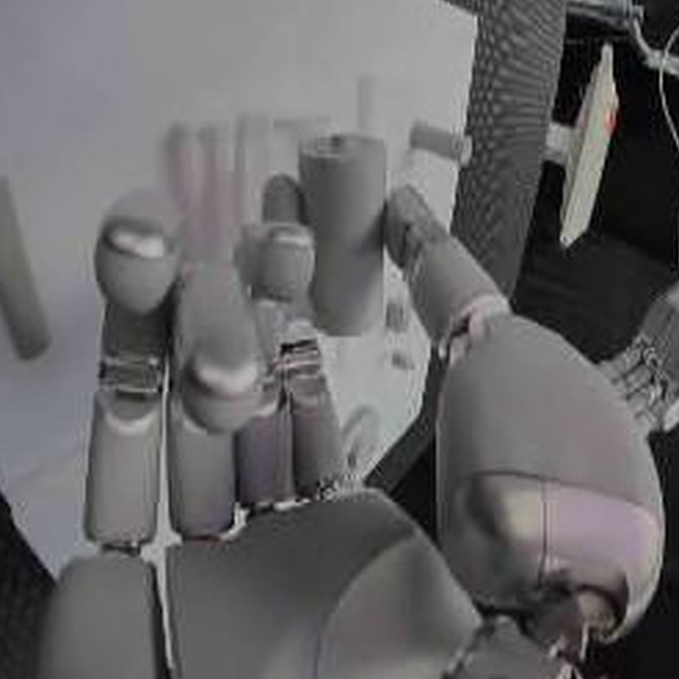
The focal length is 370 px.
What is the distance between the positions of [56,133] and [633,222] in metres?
3.207

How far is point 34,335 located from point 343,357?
213 mm

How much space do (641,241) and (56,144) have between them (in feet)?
10.611

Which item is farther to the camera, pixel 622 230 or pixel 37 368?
pixel 622 230

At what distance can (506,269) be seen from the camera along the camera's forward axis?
1.999 ft

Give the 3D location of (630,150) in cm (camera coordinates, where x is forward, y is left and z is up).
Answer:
(199.1, -211.4, 102.9)

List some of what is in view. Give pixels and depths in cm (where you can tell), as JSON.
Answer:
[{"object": "task board", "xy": [59, 62], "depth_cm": 8.8}, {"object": "short upright peg", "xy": [340, 233]}]

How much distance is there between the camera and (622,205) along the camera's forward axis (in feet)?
7.293

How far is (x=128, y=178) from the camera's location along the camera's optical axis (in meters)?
0.124

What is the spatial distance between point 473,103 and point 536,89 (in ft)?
0.801

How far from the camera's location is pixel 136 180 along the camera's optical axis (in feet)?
0.419

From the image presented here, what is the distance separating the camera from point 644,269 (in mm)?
1976

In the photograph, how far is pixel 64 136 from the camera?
3.95 inches

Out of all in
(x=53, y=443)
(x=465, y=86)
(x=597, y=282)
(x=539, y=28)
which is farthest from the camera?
(x=597, y=282)

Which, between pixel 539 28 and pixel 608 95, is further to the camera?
pixel 608 95

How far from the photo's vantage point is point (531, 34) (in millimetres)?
370

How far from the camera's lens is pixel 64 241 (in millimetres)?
114

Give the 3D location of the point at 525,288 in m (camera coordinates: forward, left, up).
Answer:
(1.751, -0.967, 0.194)
